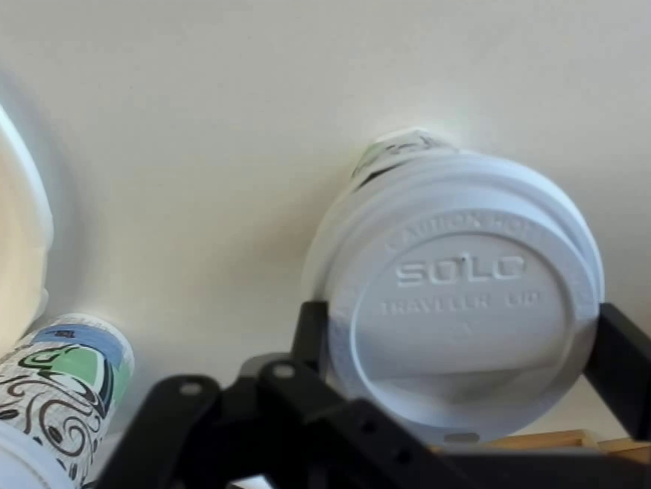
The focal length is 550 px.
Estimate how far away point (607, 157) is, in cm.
28.2
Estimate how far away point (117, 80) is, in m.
0.269
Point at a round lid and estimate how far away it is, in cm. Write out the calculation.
Position in the image: (456, 273)
Endpoints: (421, 161), (500, 436)
Apparent size = sqrt((500 - 421)^2 + (436 - 161)^2) = 286 px
Physical size ≈ 8.5 cm
Distance from the camera = focal length * physical size / apparent size = 550 * 8.5 / 286 = 16.3 cm
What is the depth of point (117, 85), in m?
0.270
